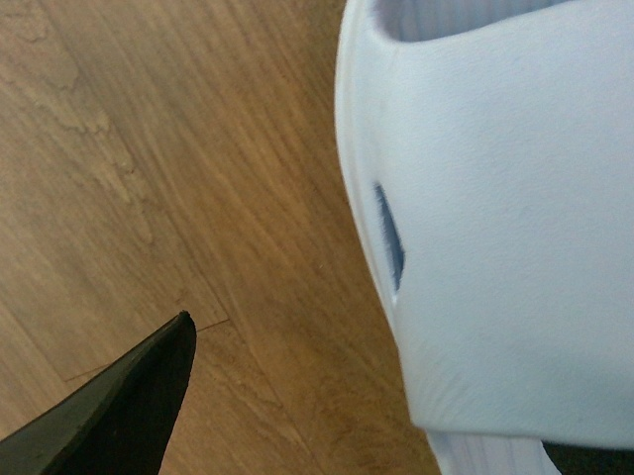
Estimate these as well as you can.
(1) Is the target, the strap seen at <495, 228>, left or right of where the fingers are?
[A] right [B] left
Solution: [A] right
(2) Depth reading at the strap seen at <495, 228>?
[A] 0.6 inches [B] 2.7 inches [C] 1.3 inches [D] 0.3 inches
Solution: [B] 2.7 inches
